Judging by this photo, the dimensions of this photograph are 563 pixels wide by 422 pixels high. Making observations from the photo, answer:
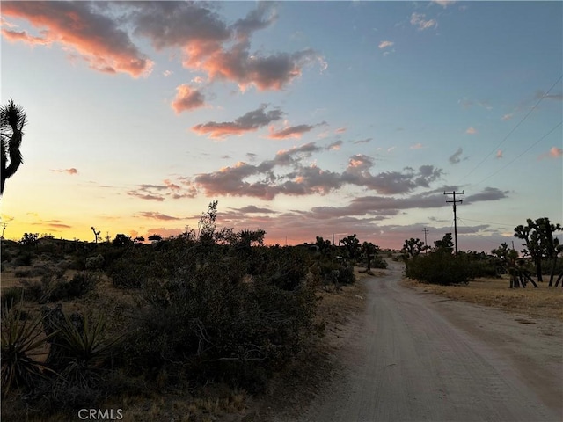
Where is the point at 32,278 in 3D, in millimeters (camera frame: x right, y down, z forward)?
(-12674, 3432, 20047)

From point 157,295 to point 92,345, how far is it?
1.45 m

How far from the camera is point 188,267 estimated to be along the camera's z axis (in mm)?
7496

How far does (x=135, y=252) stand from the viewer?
881 cm

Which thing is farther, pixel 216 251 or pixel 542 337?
pixel 542 337

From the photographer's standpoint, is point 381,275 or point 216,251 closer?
point 216,251

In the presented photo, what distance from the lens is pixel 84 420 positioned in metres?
5.07

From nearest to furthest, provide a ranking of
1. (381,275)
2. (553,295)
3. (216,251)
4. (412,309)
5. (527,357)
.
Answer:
(216,251) < (527,357) < (412,309) < (553,295) < (381,275)

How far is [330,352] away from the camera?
10586 millimetres

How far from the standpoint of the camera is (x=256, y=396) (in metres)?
6.86

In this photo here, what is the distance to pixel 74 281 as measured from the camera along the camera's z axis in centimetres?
1461

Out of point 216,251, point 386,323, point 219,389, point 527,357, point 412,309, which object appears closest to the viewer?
point 219,389

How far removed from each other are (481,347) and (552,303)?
14.1 m

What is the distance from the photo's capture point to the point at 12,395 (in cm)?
540

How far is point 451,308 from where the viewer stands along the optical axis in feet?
72.9

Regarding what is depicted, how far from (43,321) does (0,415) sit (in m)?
1.81

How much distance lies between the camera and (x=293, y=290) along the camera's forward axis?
928 cm

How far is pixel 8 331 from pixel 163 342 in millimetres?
2179

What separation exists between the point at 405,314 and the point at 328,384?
497 inches

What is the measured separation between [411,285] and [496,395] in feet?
131

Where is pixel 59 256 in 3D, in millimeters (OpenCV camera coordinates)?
(-20696, 4221, 36625)

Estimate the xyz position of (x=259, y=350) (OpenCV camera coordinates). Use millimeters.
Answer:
(-401, 2495, 7035)

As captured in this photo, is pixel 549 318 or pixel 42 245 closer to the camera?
pixel 549 318
